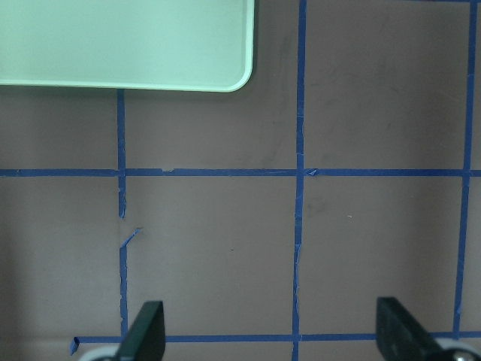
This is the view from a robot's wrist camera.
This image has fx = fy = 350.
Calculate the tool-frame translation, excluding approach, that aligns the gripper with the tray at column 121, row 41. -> left 6.8 inches; up 8.3 inches
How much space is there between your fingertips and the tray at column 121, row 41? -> roughly 16.6 inches
